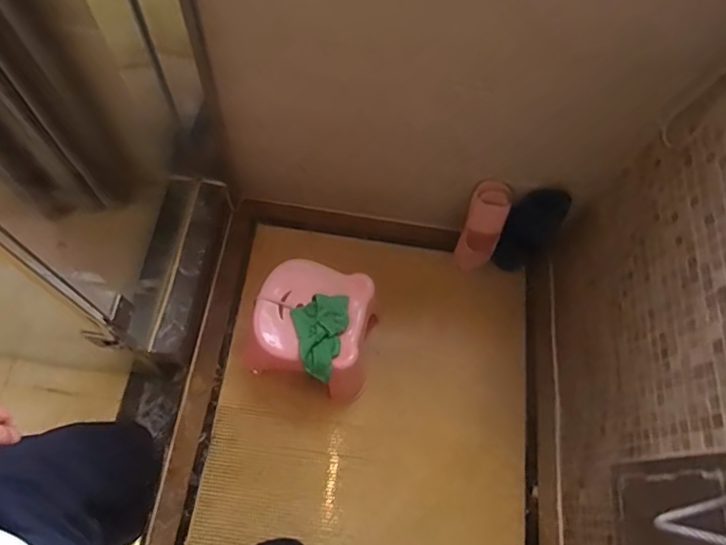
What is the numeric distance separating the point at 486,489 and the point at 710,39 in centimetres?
102.0

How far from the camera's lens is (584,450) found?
1251 millimetres

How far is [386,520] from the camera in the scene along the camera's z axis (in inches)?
49.58

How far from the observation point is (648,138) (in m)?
1.16

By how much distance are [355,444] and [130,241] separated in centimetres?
86.2

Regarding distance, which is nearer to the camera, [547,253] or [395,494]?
[395,494]

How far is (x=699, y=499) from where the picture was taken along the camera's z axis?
0.82 meters

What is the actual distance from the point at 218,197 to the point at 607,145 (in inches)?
38.00

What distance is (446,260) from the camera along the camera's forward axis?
1508 millimetres

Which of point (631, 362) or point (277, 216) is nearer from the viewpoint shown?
point (631, 362)

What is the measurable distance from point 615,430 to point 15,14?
1.44 m

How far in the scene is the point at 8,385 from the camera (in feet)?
4.28

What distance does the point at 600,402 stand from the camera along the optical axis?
1212 mm

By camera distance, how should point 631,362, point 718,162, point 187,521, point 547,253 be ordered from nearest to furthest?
point 718,162 → point 631,362 → point 187,521 → point 547,253

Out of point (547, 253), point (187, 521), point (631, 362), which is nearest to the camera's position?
point (631, 362)

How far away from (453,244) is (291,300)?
21.85 inches

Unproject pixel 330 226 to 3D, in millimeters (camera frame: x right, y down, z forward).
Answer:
(-96, -136, 1570)

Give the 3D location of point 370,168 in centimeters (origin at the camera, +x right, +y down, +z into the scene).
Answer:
(1.8, -28.8, 148.2)

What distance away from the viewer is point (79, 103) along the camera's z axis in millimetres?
1218

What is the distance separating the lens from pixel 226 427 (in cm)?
131.6

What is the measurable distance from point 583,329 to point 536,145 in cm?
46.6

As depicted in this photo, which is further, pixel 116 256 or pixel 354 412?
pixel 116 256

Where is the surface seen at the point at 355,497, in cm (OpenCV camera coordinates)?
(-2.0, 53.9, 128.1)
